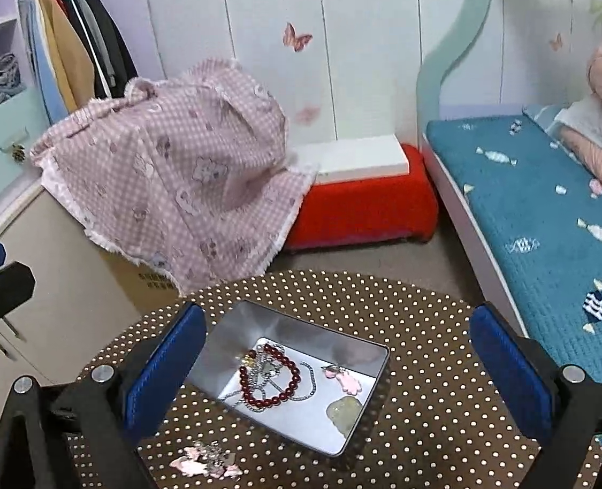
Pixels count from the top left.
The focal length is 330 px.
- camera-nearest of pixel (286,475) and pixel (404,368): pixel (286,475)
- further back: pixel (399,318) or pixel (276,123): pixel (276,123)
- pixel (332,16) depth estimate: 1096 mm
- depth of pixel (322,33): 1147 mm
